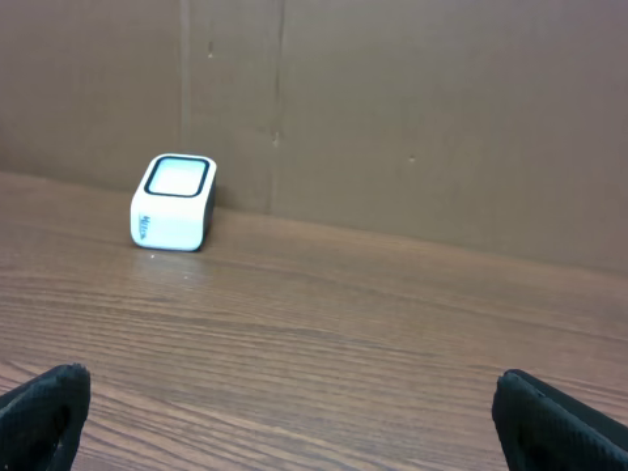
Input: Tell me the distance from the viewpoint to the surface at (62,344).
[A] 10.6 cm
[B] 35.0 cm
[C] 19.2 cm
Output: B
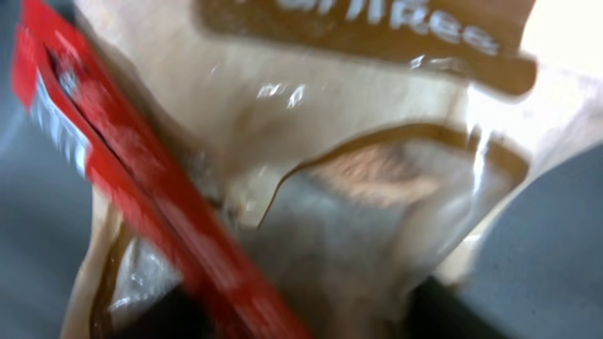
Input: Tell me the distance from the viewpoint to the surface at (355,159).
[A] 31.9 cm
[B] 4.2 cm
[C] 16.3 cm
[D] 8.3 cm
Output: D
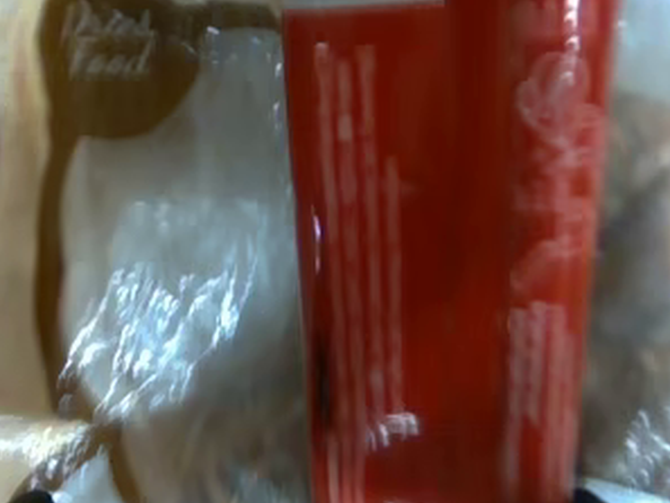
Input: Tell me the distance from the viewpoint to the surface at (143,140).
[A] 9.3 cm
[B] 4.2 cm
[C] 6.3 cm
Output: A
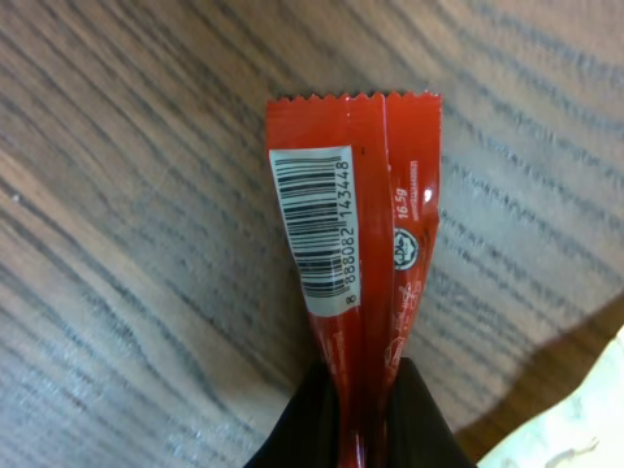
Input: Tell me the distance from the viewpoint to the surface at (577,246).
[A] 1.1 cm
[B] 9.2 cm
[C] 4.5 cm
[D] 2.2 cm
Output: B
